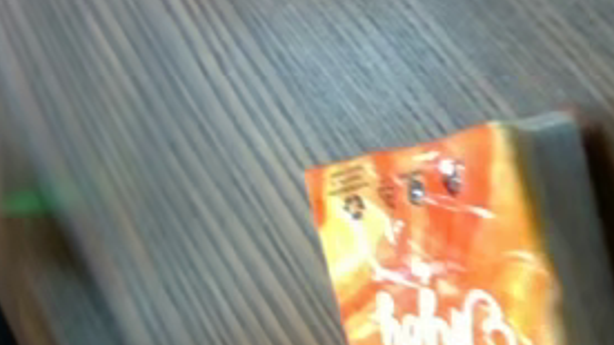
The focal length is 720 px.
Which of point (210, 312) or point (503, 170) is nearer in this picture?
point (503, 170)

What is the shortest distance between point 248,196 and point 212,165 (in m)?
0.018

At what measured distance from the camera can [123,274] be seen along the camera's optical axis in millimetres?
270

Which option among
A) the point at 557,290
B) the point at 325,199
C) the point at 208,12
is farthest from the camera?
the point at 208,12

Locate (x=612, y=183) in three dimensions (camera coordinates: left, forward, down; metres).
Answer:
(-0.054, 0.121, 0.002)

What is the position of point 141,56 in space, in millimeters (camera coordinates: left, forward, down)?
(50, 239, -36)

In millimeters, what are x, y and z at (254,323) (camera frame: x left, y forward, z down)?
(14, 212, 43)

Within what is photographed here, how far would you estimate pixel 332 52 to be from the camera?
0.172 m

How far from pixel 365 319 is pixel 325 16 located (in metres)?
0.075

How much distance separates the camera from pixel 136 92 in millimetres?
243

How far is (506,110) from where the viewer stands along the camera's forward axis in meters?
0.137

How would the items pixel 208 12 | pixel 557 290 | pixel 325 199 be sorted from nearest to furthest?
1. pixel 557 290
2. pixel 325 199
3. pixel 208 12

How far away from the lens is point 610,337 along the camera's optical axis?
116 mm

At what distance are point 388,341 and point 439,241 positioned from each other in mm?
24

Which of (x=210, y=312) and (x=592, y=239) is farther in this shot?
(x=210, y=312)

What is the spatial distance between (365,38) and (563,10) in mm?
50

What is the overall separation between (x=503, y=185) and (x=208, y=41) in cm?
12.5

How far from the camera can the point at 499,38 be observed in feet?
0.446

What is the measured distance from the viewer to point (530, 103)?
0.434 ft

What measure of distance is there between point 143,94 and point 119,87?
0.015 meters

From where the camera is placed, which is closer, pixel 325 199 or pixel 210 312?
pixel 325 199

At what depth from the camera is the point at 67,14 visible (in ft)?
0.895

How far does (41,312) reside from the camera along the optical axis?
33.2 cm
